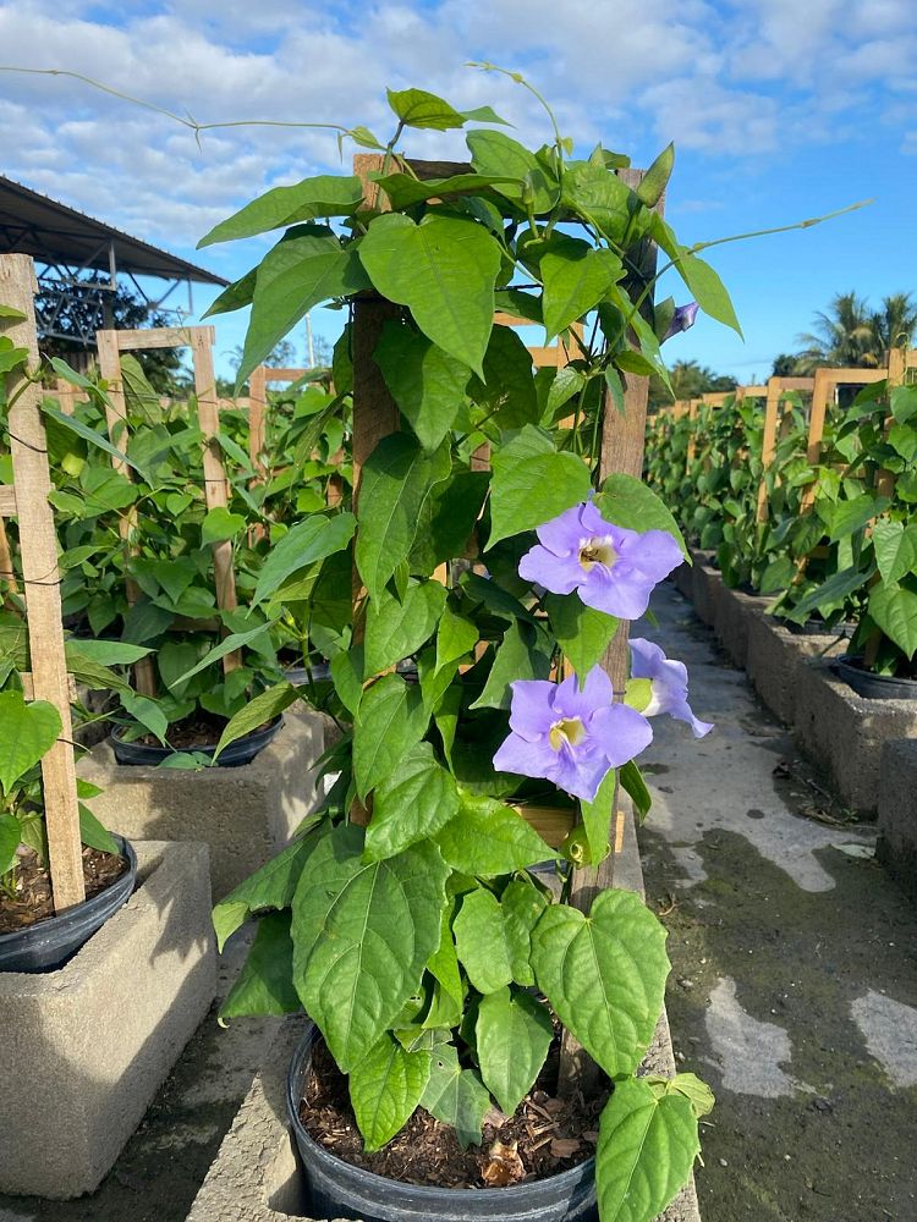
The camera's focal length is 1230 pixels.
(1) How wide is the wooden slat near (213, 471) from the gripper's point of view? Measure in centimeters. Round it. Reply in plain English.
Solution: 3cm or so.
(2) What length does the black plastic pot near (225, 759) have? Measure in centimeters. Round it. Reply in plain English.
Solution: Roughly 25cm.
(3) how wide the wooden trellis near (209, 455) is? Measure in centimeters. Round it. Reply in plain English.
Solution: Roughly 17cm.
(4) How far into the scene is the black nursery pot rim near (413, 1190), counting from the camera? Measure in centimeters. Round it. Reply in plain English.
Solution: I'd say 110cm.
(5) So how far away from us is the concrete block near (218, 798) in this picture? Measure in centimeters. Round it. Reply in plain English.
Solution: 192cm, roughly.
(6) Let me know the depth of the black plastic pot near (225, 759). Measure in centimeters. Round it. Reply in plain English.
Solution: It's 197cm away.
